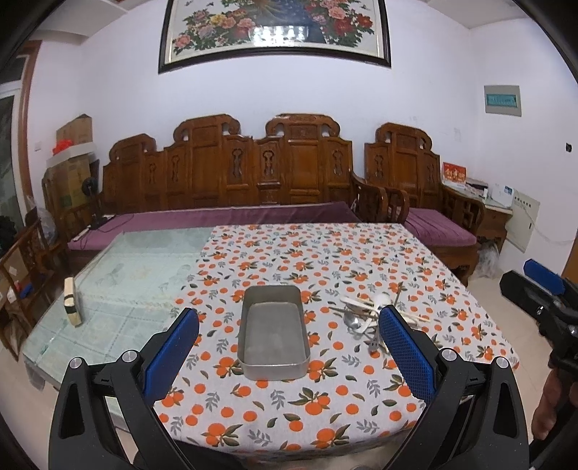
What's the range from the camera to the spot at pixel (176, 329)?
Answer: About 0.09 metres.
Work out whether the spot at pixel (305, 212) or the spot at pixel (283, 393) is the more distant one.
Answer: The spot at pixel (305, 212) is the more distant one.
At what distance from the camera does the spot at pixel (305, 197) appear?
Answer: 1.52 metres from the camera.
What's the length of the vector from the spot at pixel (445, 148) to the spot at pixel (119, 189)?
Answer: Roughly 2.79 metres in a straight line.
What depth does the camera see the spot at pixel (445, 148) at?
Answer: 1.41 metres from the camera.
How far is the spot at pixel (139, 116) to the spot at pixel (176, 329)?
Answer: Close to 2.00 metres.
